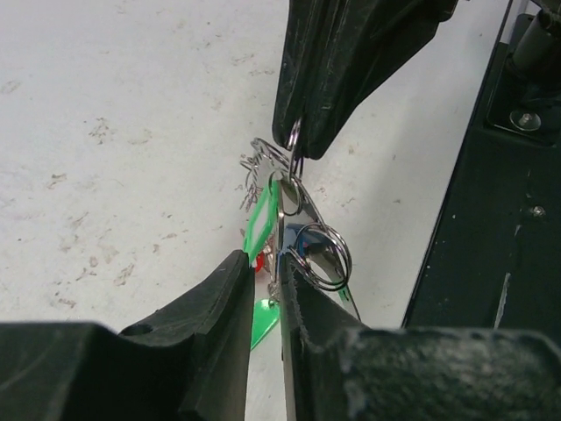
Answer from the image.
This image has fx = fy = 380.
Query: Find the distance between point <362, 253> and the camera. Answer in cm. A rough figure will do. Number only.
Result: 33
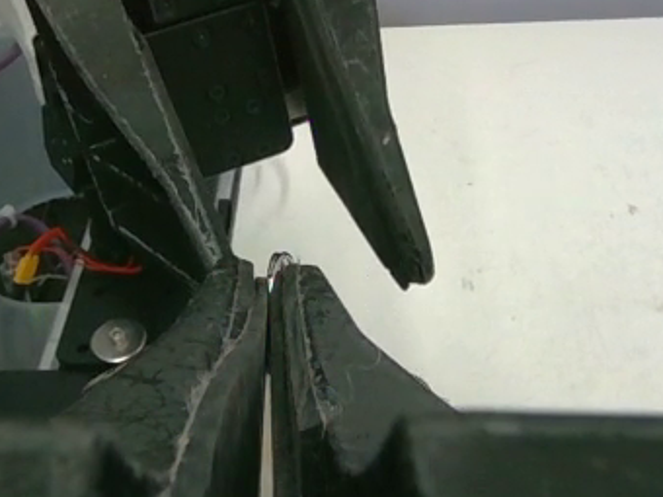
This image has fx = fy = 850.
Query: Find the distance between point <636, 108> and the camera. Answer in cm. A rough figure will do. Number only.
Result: 60
